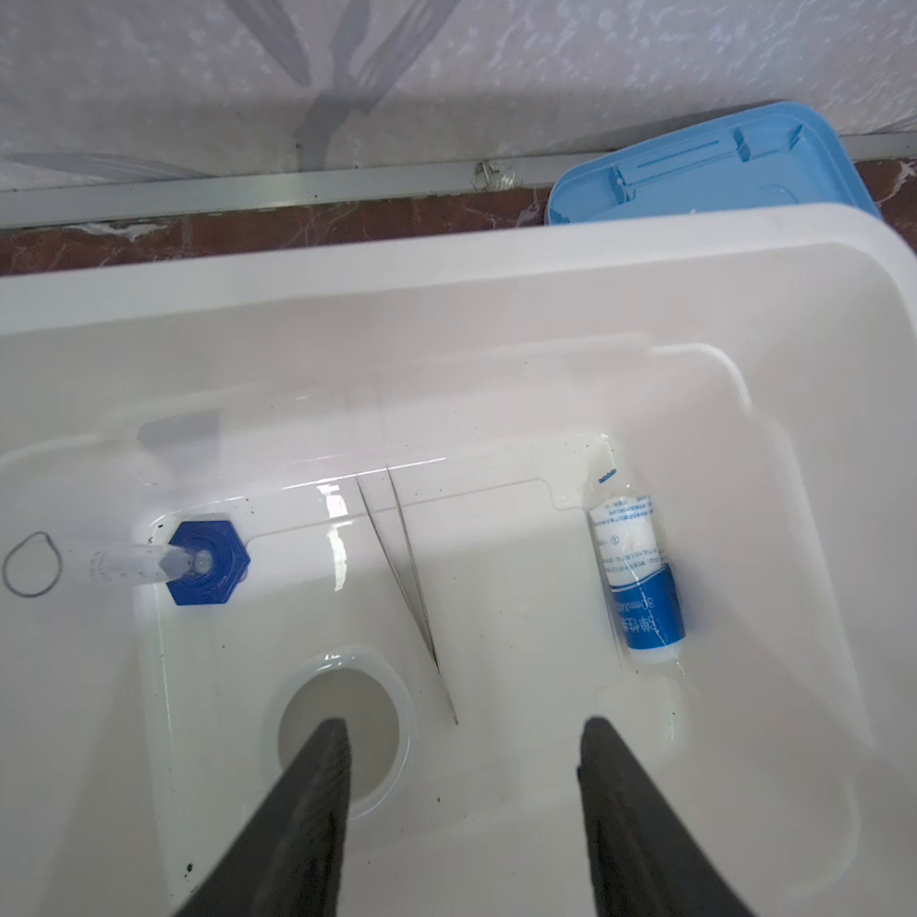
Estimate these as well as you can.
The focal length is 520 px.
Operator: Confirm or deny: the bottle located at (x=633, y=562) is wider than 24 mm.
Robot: Yes
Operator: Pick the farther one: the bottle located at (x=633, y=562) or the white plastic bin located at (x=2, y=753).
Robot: bottle
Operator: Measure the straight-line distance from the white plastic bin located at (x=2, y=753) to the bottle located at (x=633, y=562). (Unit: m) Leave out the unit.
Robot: 0.267
